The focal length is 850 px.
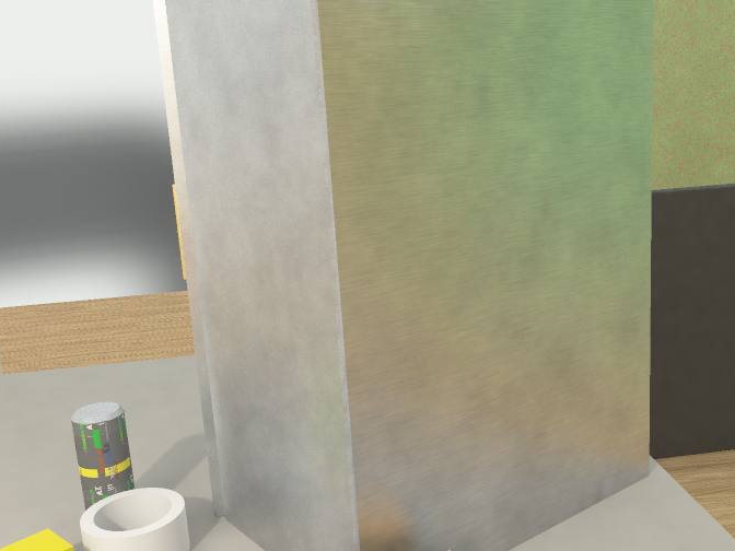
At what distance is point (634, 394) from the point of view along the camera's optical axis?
91.4cm

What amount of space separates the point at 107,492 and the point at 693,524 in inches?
23.69

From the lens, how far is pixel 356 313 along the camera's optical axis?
67.3cm

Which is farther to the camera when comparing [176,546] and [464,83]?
[176,546]

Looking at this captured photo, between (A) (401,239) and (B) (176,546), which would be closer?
(A) (401,239)

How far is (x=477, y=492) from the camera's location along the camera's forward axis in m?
0.79

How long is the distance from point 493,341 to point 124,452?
0.41m

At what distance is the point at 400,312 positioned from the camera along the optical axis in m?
0.70

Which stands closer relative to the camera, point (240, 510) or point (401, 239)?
point (401, 239)

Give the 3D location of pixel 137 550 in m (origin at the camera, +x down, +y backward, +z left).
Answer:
(0.262, -0.815, 0.219)

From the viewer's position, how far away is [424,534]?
0.75 m

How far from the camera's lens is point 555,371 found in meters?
0.83

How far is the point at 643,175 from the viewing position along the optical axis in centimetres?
86.8

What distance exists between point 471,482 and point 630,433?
9.29 inches

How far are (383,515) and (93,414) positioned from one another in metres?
0.35

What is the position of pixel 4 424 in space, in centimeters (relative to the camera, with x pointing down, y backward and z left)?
(21.7, -124.7, 52.6)

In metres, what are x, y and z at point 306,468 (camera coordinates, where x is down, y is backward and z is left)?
(0.171, -0.753, 0.054)

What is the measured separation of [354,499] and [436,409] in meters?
0.10

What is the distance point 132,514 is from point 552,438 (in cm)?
44.3

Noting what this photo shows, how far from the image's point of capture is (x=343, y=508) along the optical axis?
0.71 m

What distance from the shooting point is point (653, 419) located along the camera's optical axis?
8.212 feet
